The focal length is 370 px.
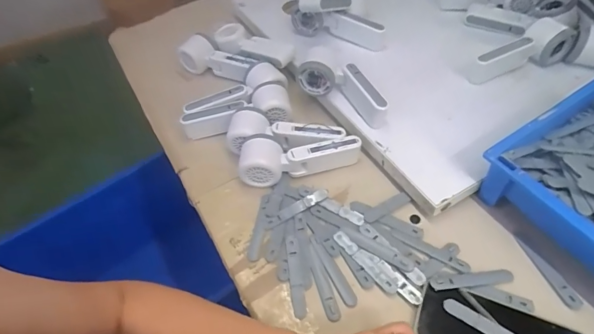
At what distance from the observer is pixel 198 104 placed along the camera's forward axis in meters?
0.566

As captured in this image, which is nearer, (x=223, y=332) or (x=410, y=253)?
(x=223, y=332)

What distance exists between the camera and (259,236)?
1.519ft

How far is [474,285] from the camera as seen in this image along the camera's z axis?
0.401 metres

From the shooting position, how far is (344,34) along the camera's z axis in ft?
2.153

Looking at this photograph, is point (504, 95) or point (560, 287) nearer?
point (560, 287)

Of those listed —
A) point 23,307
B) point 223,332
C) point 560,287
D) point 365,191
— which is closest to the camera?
point 23,307

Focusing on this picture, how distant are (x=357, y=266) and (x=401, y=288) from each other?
54 mm

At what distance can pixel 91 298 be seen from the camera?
33.6cm

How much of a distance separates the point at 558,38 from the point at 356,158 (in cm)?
35.4

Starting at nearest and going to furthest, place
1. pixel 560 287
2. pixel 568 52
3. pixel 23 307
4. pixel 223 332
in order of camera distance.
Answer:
pixel 23 307, pixel 223 332, pixel 560 287, pixel 568 52

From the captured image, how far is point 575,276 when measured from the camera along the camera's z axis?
407mm

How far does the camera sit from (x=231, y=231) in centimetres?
46.8

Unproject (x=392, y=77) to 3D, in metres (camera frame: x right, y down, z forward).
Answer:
(0.167, -0.157, 0.643)

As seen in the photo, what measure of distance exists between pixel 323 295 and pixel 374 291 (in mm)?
56

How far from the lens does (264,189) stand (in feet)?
1.651

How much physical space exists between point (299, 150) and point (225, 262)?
0.565 ft

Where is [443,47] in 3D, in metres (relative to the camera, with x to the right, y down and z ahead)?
(0.253, -0.205, 0.630)

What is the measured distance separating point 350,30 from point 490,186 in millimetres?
360

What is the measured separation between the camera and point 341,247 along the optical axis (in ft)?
1.440

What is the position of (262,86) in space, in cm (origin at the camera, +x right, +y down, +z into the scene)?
(-5.2, -12.3, 55.9)

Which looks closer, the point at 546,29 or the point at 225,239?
the point at 225,239

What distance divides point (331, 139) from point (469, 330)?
27.6cm
